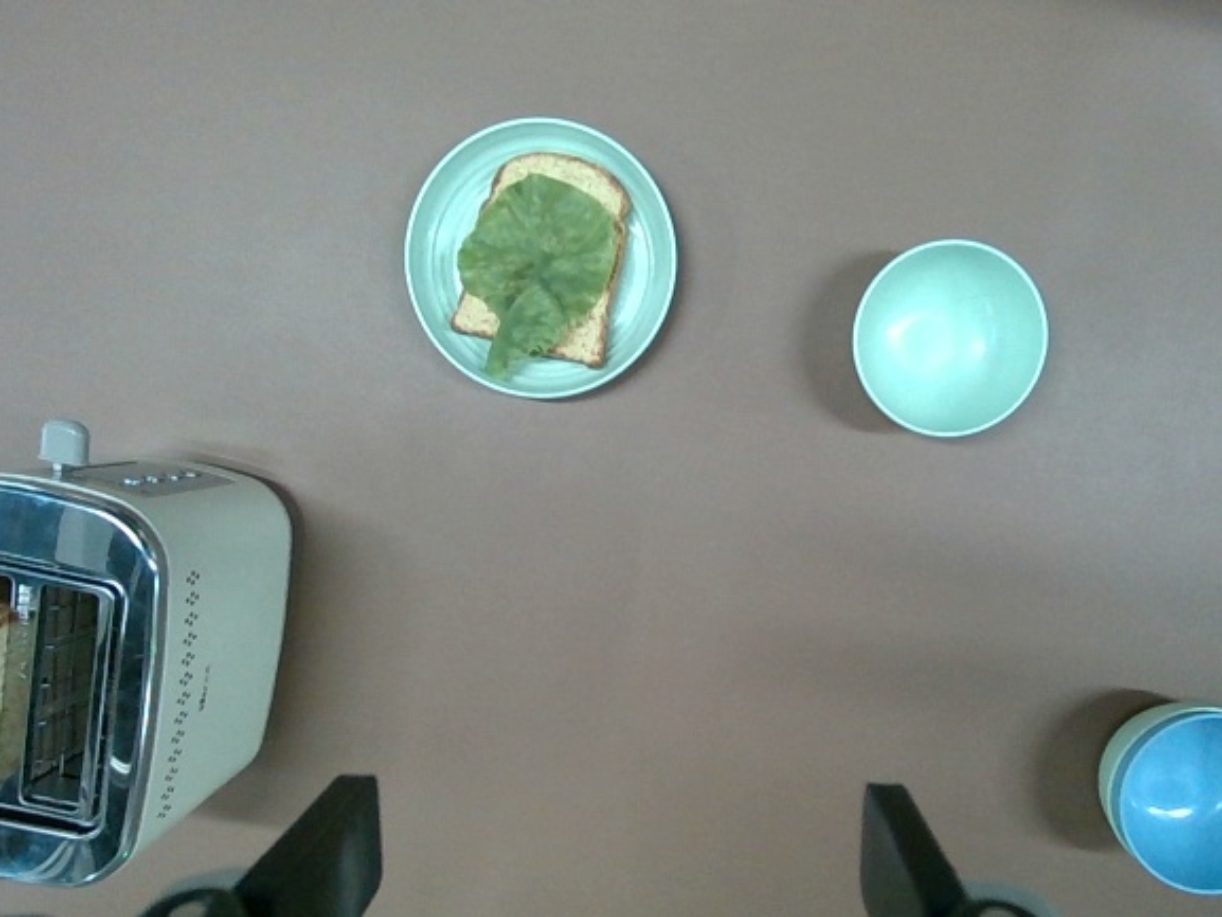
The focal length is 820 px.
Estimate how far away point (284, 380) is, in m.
0.636
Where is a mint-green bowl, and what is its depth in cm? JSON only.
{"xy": [951, 318], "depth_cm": 60.7}
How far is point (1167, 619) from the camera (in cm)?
64.2
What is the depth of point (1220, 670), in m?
0.646
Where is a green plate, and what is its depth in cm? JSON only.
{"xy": [447, 202], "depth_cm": 60.7}
